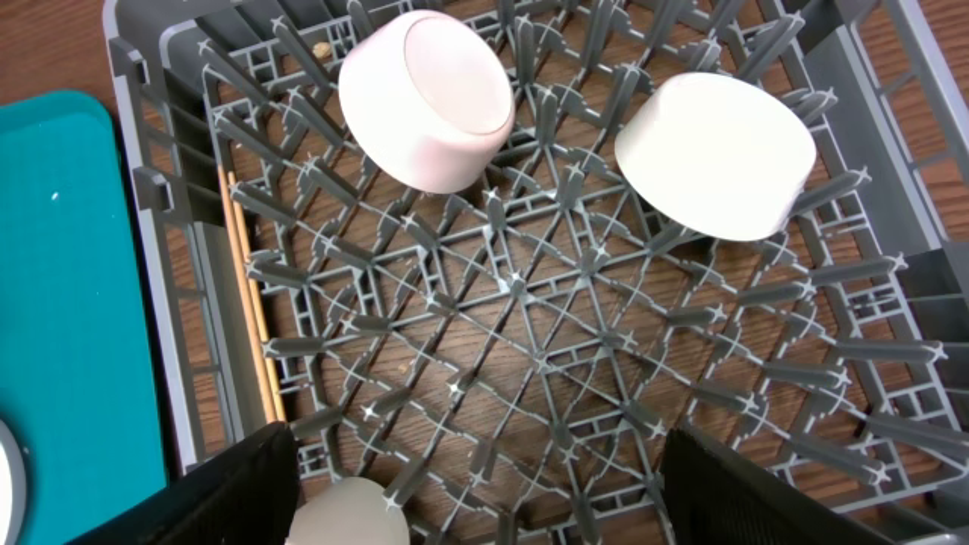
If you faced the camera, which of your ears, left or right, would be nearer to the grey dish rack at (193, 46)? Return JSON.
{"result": "right"}
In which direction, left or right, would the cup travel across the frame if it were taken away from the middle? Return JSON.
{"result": "right"}
